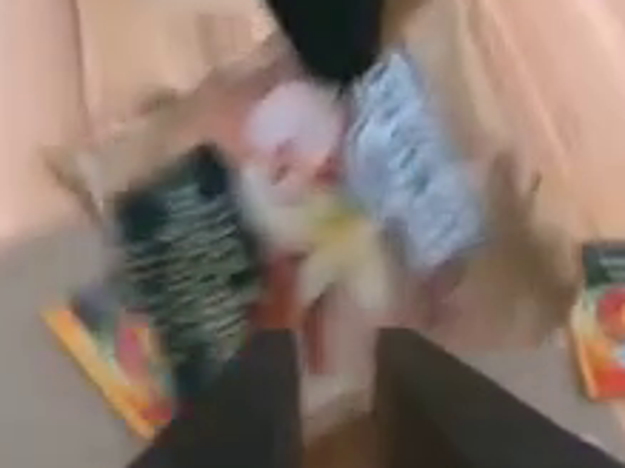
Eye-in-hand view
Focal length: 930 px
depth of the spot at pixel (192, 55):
49.4 cm
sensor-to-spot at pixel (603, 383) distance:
40.5 cm
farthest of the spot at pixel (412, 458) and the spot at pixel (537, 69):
The spot at pixel (537, 69)
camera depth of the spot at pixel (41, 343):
40.7 cm
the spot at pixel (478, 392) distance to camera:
8.8 cm
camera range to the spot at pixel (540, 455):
7.4 cm
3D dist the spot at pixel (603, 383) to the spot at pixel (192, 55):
26.3 cm
